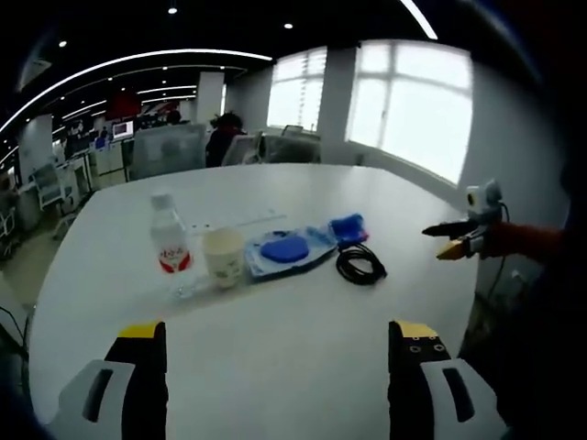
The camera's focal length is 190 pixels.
The wet wipes pack at pixel 285,249 is at a depth of 41.0 cm.
The Euclidean distance from the wet wipes pack at pixel 285,249 to the point at 318,208 measures 26.9 cm.
In the real scene, the paper cup at pixel 224,257 and the white table at pixel 275,312 are separated by 11.8 cm, point to point.
The z-distance from the camera to the blue packet at pixel 348,227 is 49.9 cm.
A straight line from the blue packet at pixel 348,227 to the point at 264,275 would be 26.7 cm long.
A straight line from the point at 374,76 to the point at 332,368 would be 323.9 cm long.
Taking depth into account, the point at 269,118 and the point at 142,206 are 474.3 cm apart.
Relative to the camera, the white table at pixel 275,312 sits at a depth of 29.2 cm.
